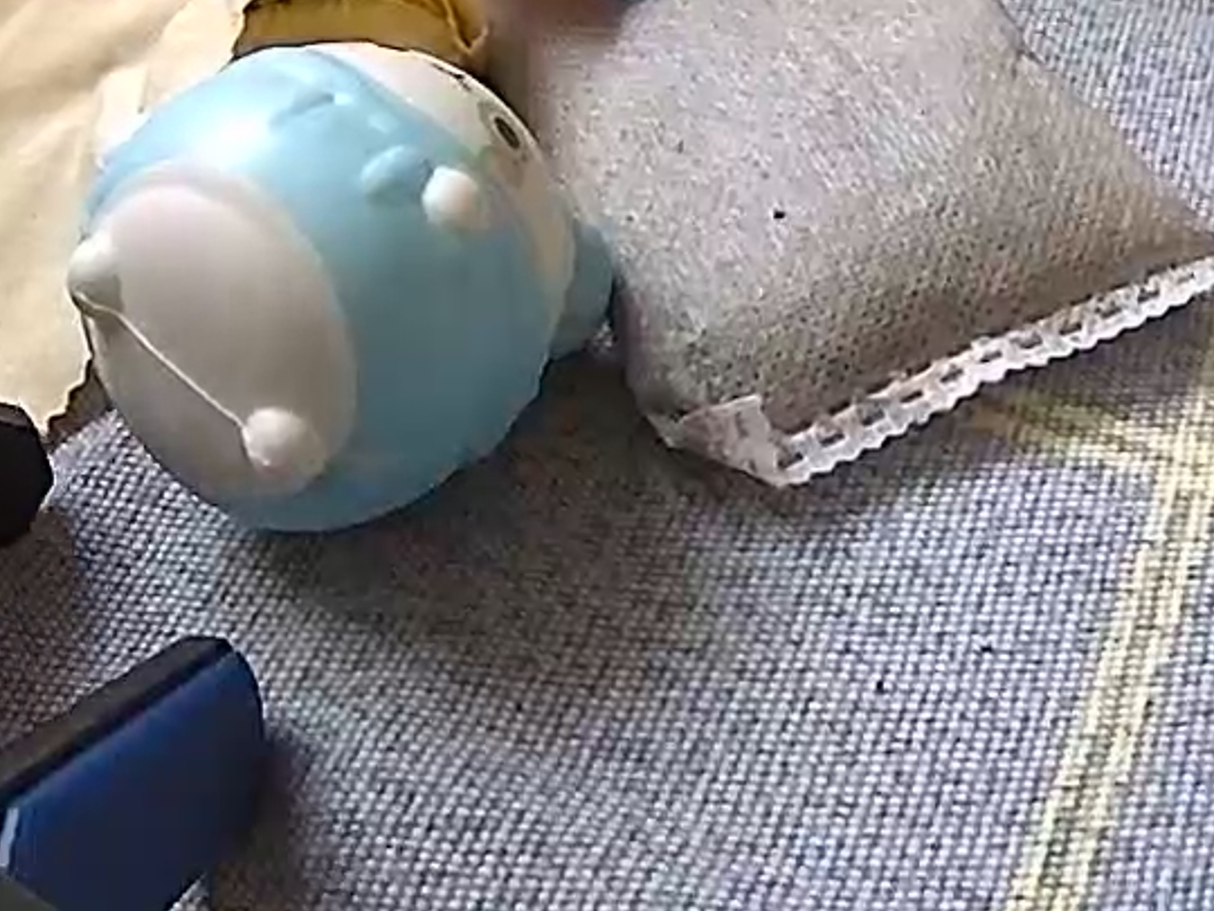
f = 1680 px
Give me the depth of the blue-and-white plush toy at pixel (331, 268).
About 13.7 centimetres
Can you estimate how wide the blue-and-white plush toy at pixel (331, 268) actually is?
About 4.6 centimetres
